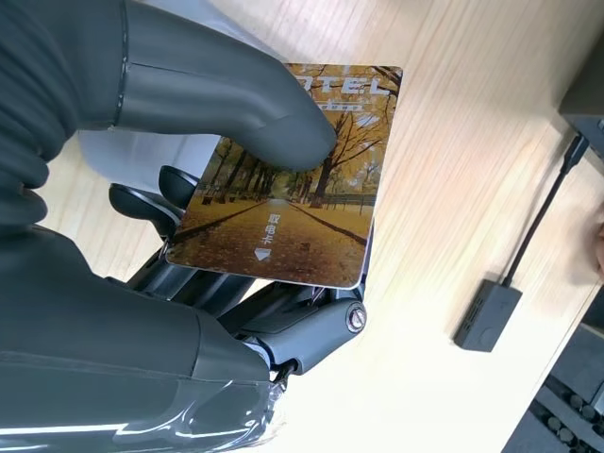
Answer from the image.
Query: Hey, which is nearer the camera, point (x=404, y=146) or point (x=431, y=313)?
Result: point (x=404, y=146)
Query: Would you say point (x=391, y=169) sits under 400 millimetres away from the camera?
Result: yes
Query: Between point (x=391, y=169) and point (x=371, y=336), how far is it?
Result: approx. 137 millimetres
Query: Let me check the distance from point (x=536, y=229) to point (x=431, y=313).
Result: approx. 129 millimetres
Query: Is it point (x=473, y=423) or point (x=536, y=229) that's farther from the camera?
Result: point (x=473, y=423)
